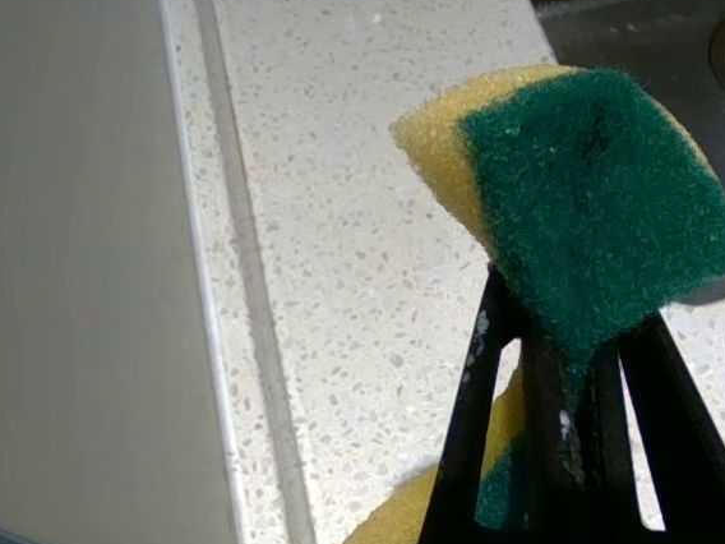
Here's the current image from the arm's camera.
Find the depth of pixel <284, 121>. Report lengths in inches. 15.0 inches.
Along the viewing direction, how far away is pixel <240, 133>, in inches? 14.9 inches.
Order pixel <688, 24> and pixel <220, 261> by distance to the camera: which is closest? Pixel <220, 261>.
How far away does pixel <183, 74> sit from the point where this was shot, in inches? 13.5 inches.
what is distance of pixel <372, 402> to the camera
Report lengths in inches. 12.3 inches.
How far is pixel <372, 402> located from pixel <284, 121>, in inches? 5.5 inches.
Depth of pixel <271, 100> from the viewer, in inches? 15.2 inches.
